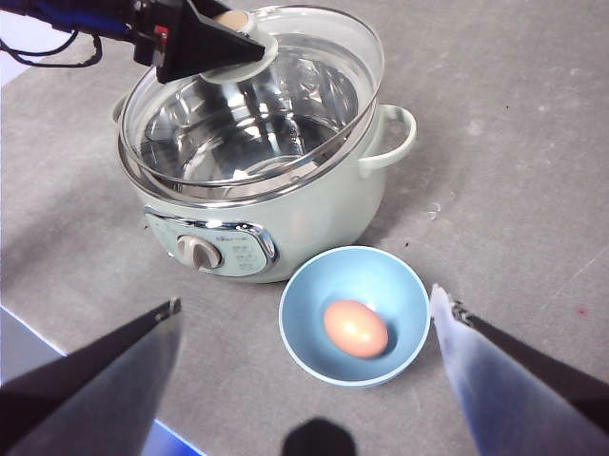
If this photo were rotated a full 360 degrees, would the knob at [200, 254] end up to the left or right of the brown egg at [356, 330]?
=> Left.
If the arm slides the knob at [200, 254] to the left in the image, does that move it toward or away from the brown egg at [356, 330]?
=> Away from.
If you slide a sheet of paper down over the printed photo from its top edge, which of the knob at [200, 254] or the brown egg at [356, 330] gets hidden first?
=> The knob.
